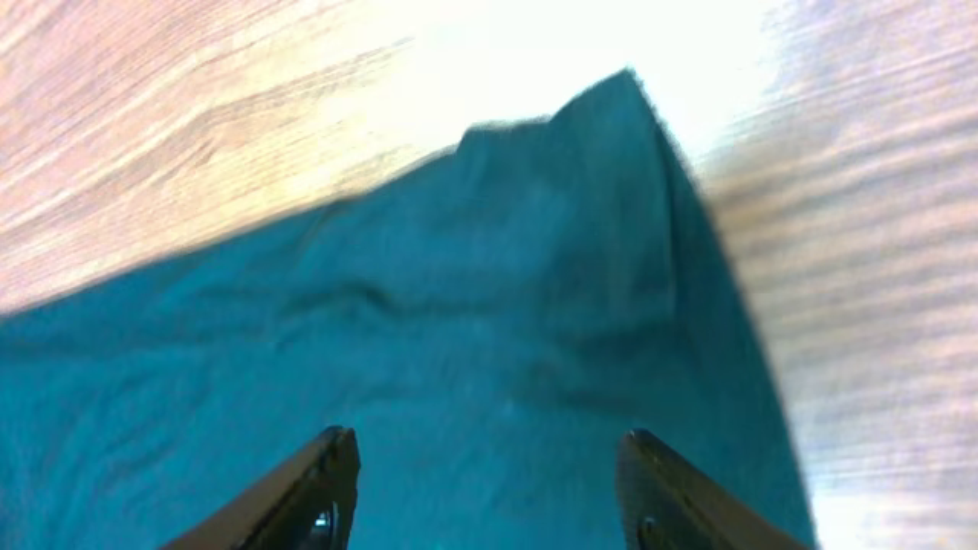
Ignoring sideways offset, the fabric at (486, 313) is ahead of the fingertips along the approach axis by eleven centimetres.
